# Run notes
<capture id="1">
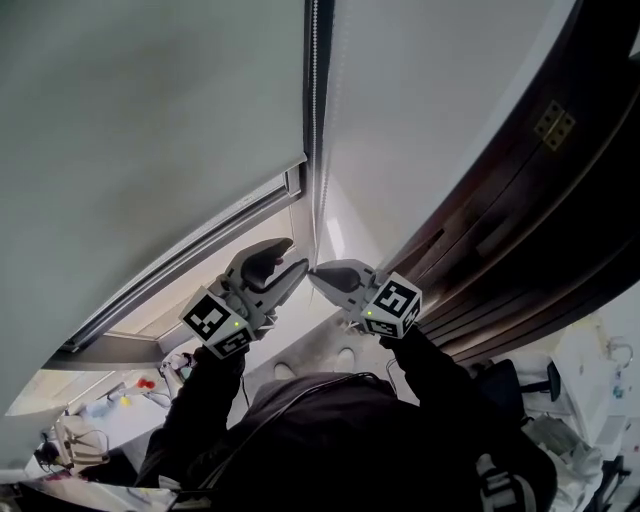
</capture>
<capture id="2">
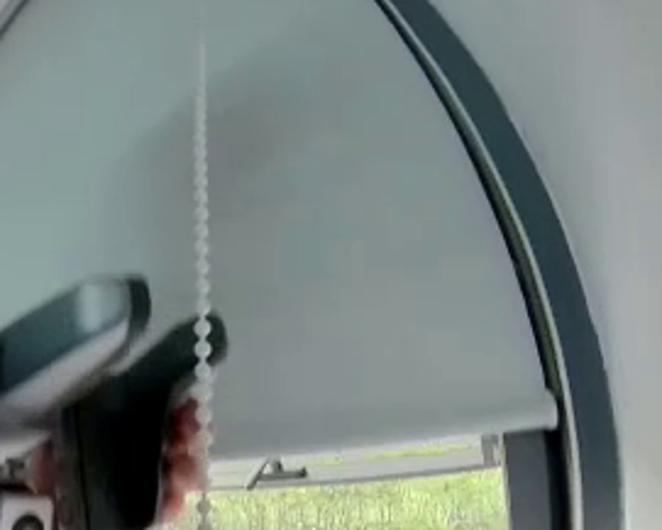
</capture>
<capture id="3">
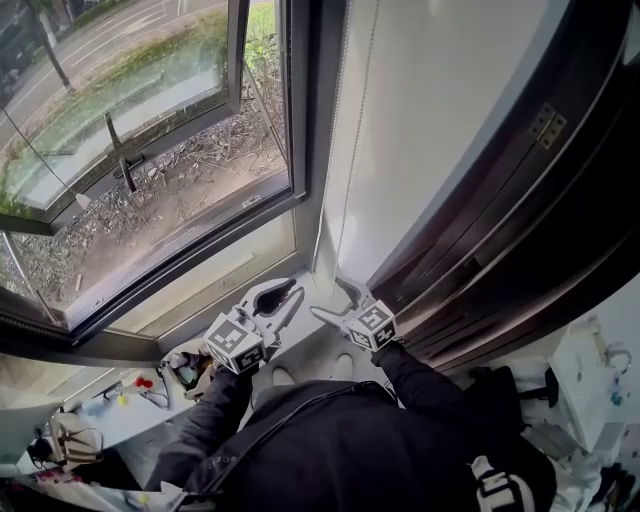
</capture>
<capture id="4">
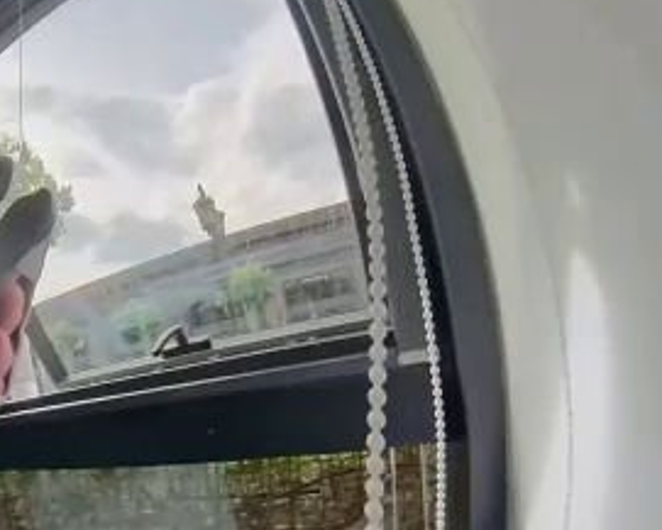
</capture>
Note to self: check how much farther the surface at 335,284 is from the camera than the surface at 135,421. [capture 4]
Roughly 35.4 centimeters
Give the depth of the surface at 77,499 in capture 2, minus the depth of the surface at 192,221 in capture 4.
-55.1 centimeters
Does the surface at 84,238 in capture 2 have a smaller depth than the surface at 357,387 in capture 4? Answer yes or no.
No
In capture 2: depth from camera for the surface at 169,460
Roughly 12.6 centimeters
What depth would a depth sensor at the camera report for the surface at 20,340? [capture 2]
Roughly 10.1 centimeters
